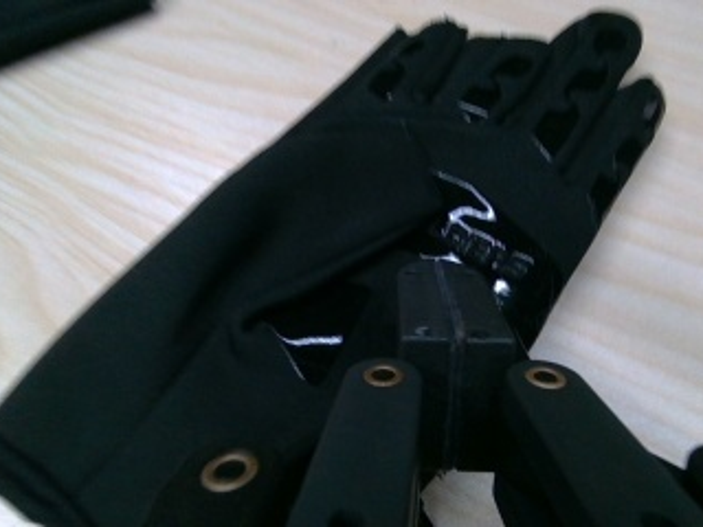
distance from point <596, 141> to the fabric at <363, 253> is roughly 3.3 inches
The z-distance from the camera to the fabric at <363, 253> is 5.1 inches.
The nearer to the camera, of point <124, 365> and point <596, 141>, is point <124, 365>.
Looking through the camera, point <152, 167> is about 6.5 inches away.
